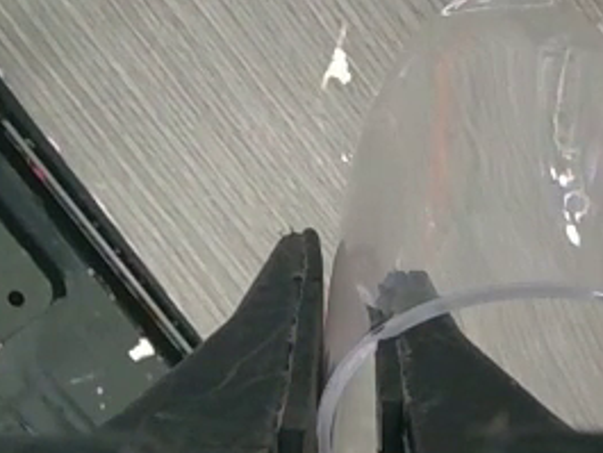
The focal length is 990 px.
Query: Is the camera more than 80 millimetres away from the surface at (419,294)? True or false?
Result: True.
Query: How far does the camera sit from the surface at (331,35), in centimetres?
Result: Looks like 32.3 centimetres.
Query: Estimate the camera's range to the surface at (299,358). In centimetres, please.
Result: Somewhere near 9.5 centimetres.
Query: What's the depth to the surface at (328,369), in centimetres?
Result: 9.6 centimetres from the camera.
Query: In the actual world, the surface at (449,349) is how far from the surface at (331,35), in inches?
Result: ~9.4 inches
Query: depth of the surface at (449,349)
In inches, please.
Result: About 3.8 inches.
